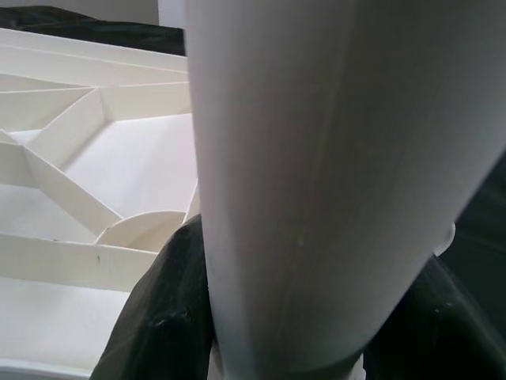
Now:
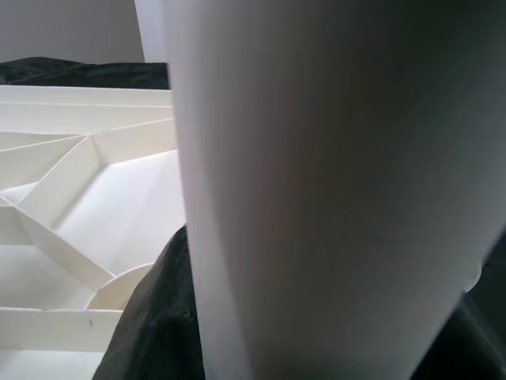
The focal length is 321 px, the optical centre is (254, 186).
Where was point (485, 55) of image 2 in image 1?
out of view
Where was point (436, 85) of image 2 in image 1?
out of view
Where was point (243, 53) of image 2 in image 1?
out of view
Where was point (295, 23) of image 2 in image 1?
out of view
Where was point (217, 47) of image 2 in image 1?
out of view
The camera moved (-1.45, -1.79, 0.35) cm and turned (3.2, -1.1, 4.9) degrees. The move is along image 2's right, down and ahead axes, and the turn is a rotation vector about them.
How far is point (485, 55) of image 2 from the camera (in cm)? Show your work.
Same point in image 1: out of view, so can't triangulate
Depth by eye ≈ 4.1 cm
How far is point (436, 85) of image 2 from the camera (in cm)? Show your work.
Same point in image 1: out of view, so can't triangulate
Depth by eye ≈ 4.2 cm
